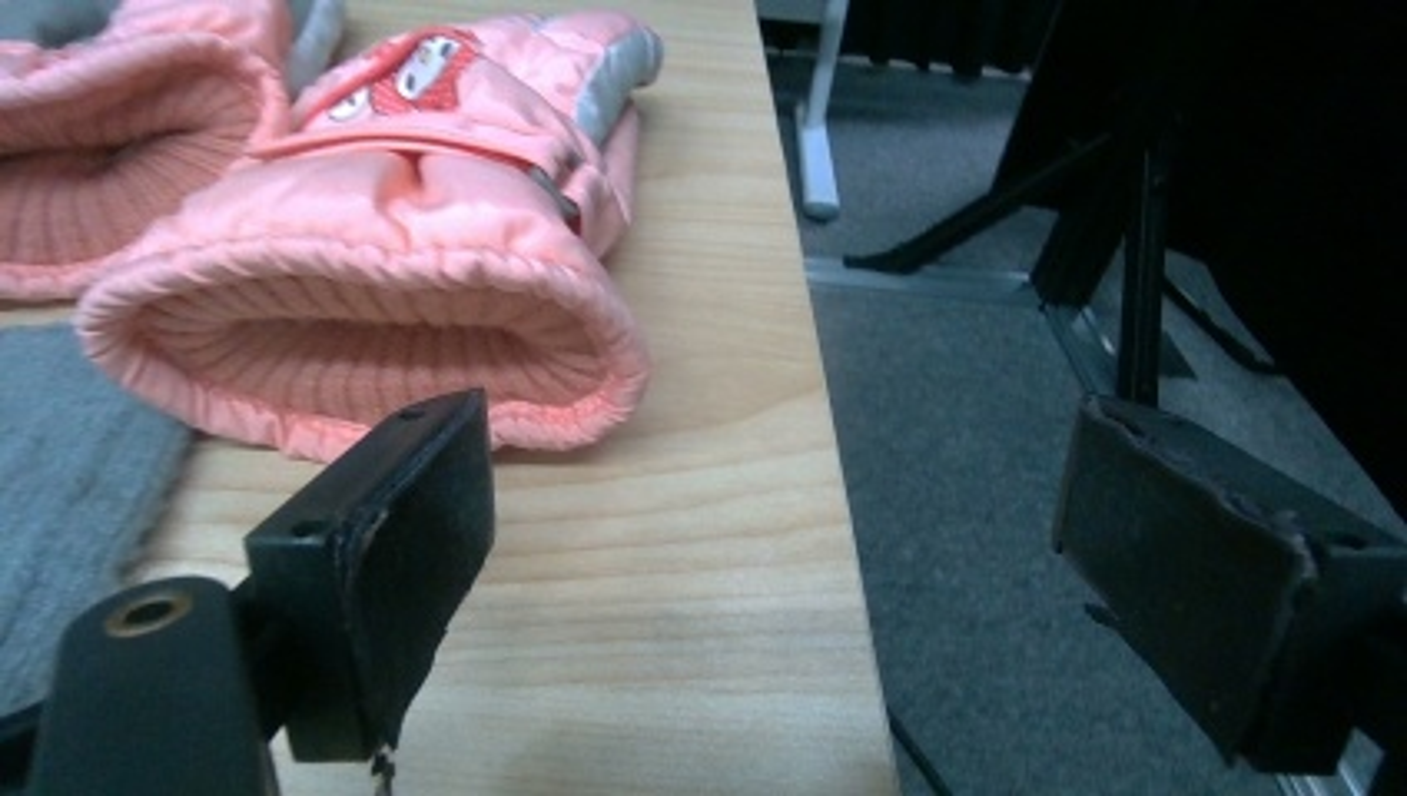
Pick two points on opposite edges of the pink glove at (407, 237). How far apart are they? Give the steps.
Actual span ≈ 10.0 cm
Endpoints: (130, 253), (624, 226)
Apparent span = √((624 − 130)² + (253 − 226)²) = 495 px
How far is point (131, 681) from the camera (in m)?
0.05
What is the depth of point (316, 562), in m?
0.06
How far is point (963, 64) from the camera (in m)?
2.03
